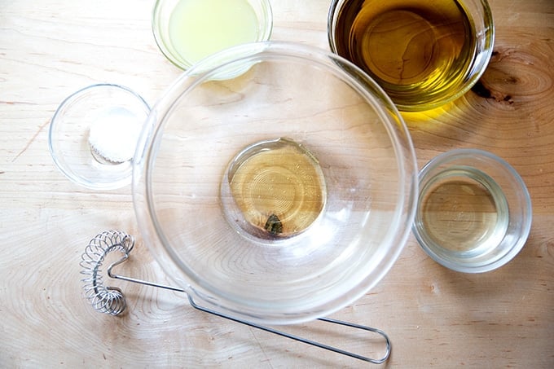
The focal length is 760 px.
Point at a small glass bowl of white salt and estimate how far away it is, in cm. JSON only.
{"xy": [98, 135], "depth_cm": 53.7}
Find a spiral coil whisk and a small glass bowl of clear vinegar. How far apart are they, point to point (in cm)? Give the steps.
Spiral coil whisk: at (119, 304), depth ≈ 51.8 cm
Small glass bowl of clear vinegar: at (472, 211), depth ≈ 52.8 cm
Offset across the image ≈ 25.2 cm
Depth offset = 52.8 - 51.8 = 1.0 cm
Straight-line distance = √(offset across the image² + depth offset²) = √(25.2² + 1.0²) = 25.2 cm
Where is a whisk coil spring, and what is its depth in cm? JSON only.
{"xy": [96, 272], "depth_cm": 50.8}
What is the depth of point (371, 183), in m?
0.496
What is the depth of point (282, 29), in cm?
53.0
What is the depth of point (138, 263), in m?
0.523
